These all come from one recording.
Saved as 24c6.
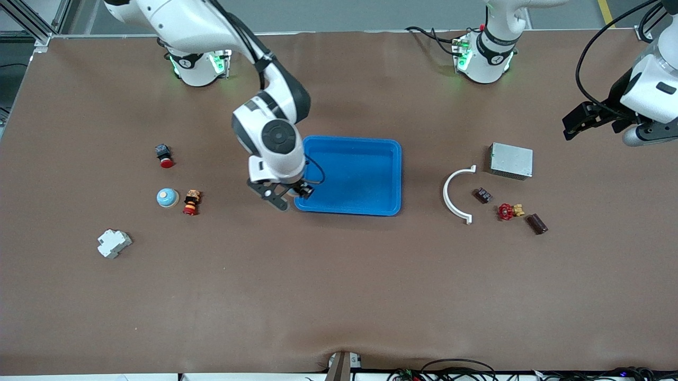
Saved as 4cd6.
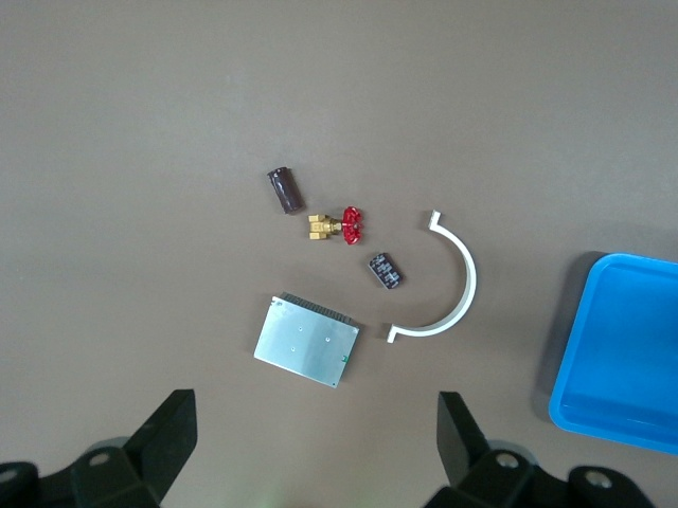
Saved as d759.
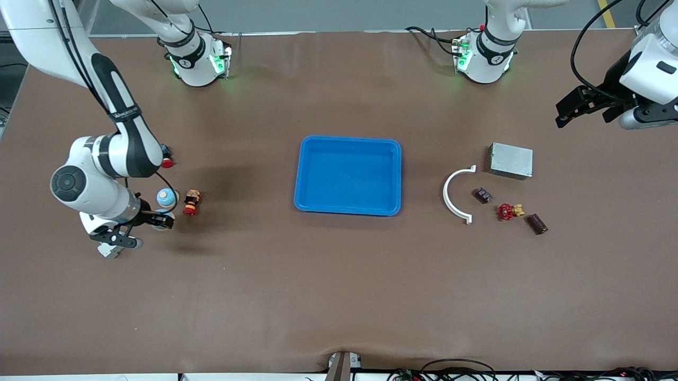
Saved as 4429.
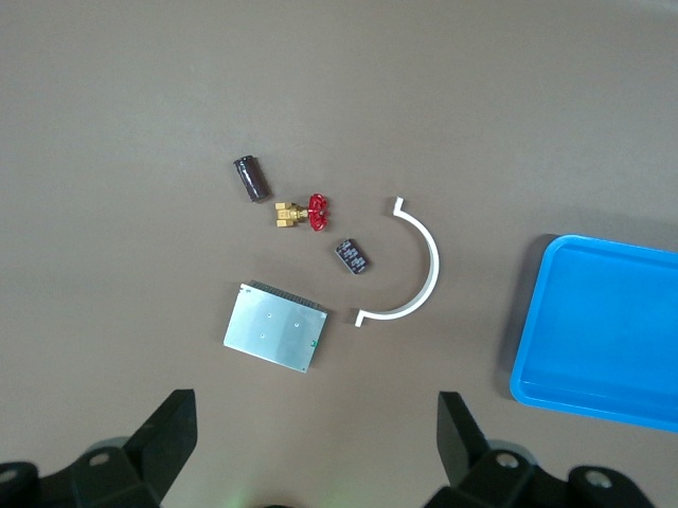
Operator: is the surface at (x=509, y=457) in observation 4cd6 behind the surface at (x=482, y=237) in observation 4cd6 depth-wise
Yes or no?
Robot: No.
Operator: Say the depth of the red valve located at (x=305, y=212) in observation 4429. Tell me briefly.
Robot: Close to 57.9 cm.
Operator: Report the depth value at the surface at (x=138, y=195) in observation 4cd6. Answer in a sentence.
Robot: Its depth is about 61.0 cm.
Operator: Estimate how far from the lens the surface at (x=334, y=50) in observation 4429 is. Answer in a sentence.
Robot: The depth is 56.7 cm.
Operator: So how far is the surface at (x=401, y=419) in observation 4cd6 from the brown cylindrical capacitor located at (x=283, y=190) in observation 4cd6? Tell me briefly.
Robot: About 38.8 cm, straight-line.
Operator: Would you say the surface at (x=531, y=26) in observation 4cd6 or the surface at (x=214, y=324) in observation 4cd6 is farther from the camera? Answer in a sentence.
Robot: The surface at (x=214, y=324) in observation 4cd6 lies farther out.
